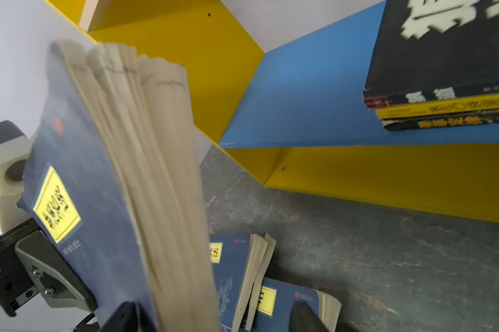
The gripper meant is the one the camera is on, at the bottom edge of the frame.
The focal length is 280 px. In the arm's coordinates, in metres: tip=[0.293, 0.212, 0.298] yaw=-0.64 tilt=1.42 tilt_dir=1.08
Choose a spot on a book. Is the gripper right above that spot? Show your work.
Book: at (111, 180)
Spot straight below the gripper: (209, 317)
Offset right in the picture ≈ 0.008 m, ignoring height (the point only appears left of the landing spot because of the viewpoint)
Offset up in the picture ≈ 0.019 m
Picture right, in the arm's axes = (cos(yaw), sin(yaw)) = (cos(-0.64), sin(-0.64)) = (0.802, -0.597)
Picture up, in the arm's axes = (-sin(yaw), cos(yaw)) = (0.597, 0.802)
Move = offset right · picture right + offset up · picture up = 0.008 · (0.802, -0.597) + 0.019 · (0.597, 0.802) = (0.018, 0.010) m
Goal = tip + move = (0.293, 0.212) + (0.018, 0.010) = (0.311, 0.222) m
Length of the move = √(0.018² + 0.010²) = 0.021 m
Lined up (within 0.02 m)? 0.021 ≥ 0.02, so no
